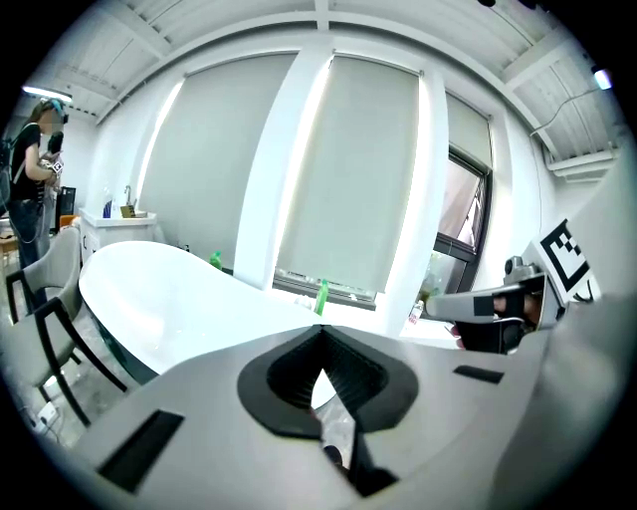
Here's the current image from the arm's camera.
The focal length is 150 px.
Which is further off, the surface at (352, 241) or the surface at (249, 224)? The surface at (352, 241).
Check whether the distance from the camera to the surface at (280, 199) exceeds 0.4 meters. Yep.
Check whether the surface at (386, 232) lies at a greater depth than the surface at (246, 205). Yep.
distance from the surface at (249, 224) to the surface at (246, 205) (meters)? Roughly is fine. 0.11 meters.
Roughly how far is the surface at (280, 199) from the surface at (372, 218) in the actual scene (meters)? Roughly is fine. 0.56 meters.
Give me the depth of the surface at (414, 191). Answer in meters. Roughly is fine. 0.83 meters.
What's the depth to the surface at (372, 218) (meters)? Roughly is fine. 0.88 meters.
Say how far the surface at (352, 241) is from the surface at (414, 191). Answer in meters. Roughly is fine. 0.52 meters.
